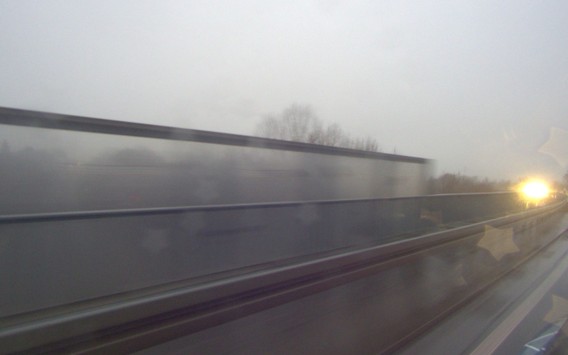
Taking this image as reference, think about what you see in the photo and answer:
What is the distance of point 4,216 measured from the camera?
2463mm

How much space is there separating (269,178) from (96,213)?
2.23m

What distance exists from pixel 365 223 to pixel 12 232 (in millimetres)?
4893

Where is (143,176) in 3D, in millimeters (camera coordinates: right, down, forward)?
(-1437, -4, 3367)

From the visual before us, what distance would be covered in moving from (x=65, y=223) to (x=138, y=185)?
748mm

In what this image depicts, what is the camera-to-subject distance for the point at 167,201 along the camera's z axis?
3540 millimetres

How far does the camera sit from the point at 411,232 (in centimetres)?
722

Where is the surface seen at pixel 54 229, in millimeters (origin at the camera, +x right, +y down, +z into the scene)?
(-1921, 422, 2720)

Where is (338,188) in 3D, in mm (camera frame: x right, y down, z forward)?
(883, 166, 5565)

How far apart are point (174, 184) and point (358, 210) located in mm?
3394

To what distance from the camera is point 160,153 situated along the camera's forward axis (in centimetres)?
349

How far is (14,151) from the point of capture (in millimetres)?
2608

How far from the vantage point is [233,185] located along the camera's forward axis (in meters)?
4.16

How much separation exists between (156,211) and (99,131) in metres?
0.89

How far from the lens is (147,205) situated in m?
3.33

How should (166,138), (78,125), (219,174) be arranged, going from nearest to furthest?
1. (78,125)
2. (166,138)
3. (219,174)

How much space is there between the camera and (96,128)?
304cm

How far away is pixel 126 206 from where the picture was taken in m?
3.21

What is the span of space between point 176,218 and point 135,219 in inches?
19.2

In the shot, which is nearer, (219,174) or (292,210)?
(219,174)

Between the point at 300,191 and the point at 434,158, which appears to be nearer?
the point at 300,191

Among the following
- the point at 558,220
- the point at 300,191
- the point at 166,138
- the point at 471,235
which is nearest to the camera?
the point at 166,138

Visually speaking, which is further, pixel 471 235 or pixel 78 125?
pixel 471 235
